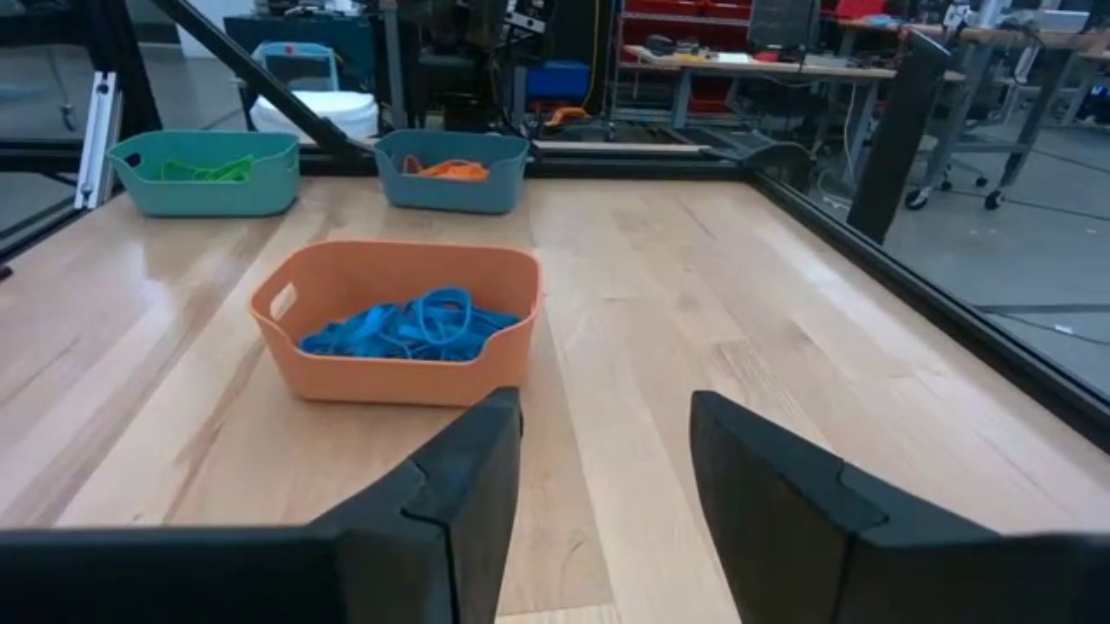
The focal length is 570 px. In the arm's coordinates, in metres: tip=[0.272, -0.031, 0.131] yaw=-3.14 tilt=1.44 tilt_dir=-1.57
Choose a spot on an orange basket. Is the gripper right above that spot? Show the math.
Orange basket: pixel (340, 276)
Going straight down, the gripper lands: below the image
Offset right in the image ≈ -0.152 m
Offset up in the image ≈ 0.248 m
Image right, in the arm's axes = (cos(yaw), sin(yaw)) = (cos(-3.14), sin(-3.14)) = (-1.000, -0.002)
Image up, in the arm's axes = (-sin(yaw), cos(yaw)) = (0.002, -1.000)
Move = offset right · image right + offset up · image up = -0.152 · (-1.000, -0.002) + 0.248 · (0.002, -1.000) = (0.152, -0.248) m
Target = tip + move = (0.272, -0.031) + (0.152, -0.248) = (0.424, -0.279) m
Distance to move = √(0.152² + (-0.248)²) = 0.291 m
Lined up (within 0.02 m)? 0.291 ≥ 0.02, so no
